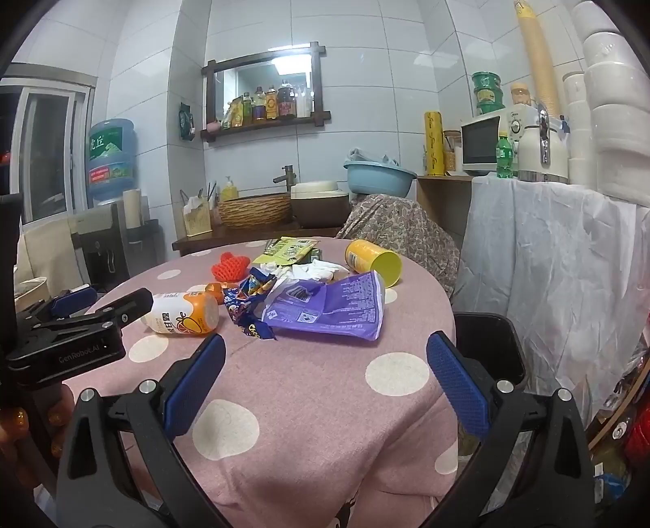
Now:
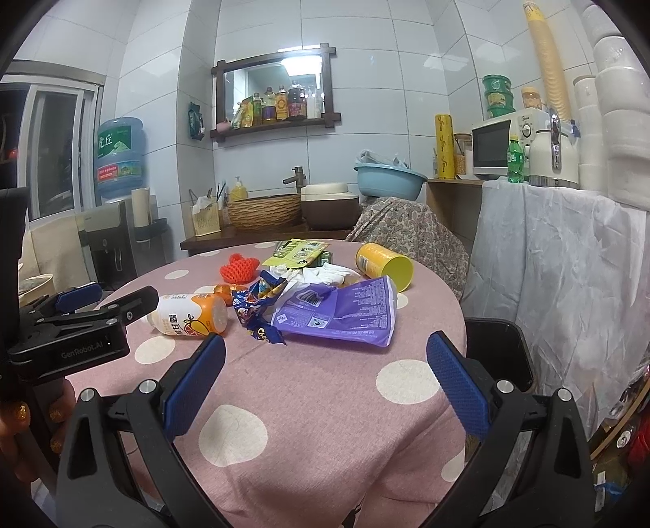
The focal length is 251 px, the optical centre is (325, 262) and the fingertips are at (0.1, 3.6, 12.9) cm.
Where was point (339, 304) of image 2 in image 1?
[328, 299]
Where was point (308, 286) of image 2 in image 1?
[298, 282]
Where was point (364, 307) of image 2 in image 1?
[353, 302]
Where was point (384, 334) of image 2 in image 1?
[372, 328]
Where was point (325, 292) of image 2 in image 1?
[314, 288]
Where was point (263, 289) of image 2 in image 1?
[253, 286]
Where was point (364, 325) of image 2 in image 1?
[353, 319]
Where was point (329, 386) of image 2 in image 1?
[319, 379]
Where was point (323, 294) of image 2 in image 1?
[313, 290]
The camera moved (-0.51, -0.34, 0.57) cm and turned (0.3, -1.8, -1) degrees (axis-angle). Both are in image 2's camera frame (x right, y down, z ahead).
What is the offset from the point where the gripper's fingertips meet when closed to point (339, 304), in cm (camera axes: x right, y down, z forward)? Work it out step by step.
Match in image 1: (328, 299)
Lens distortion: small
With the camera's turn undone = (328, 299) rotated by (-0.3, 1.8, 1) degrees = (335, 300)
Disparity in x = 335 - 339 = -4 px, too small to triangulate
Estimated depth ≈ 33.8 cm
Right of the camera = (x - centre x) * depth / focal length = (339 - 325) * 33.8 / 251 = 1.9 cm
Down from the camera = (y - centre y) * depth / focal length = (304 - 262) * 33.8 / 251 = 5.7 cm
From the fingertips = (right, down, depth) - fingertips = (1.9, 5.7, 33.8) - (0.1, 3.6, 12.9) = (1.8, 2.1, 20.9) cm
Between the fingers? no
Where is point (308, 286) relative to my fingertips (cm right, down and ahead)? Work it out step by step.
Match in image 1: (298, 282)
Lens distortion: small
With the camera's turn undone = (298, 282) rotated by (-0.3, 1.8, 1) degrees = (306, 283)
Disparity in y = 283 - 286 = -3 px, too small to triangulate
Estimated depth ≈ 34.2 cm
Right of the camera = (x - centre x) * depth / focal length = (308 - 325) * 34.2 / 251 = -2.3 cm
Down from the camera = (y - centre y) * depth / focal length = (286 - 262) * 34.2 / 251 = 3.3 cm
From the fingertips = (right, down, depth) - fingertips = (-2.3, 3.3, 34.2) - (0.1, 3.6, 12.9) = (-2.4, -0.3, 21.3) cm
Between the fingers? no
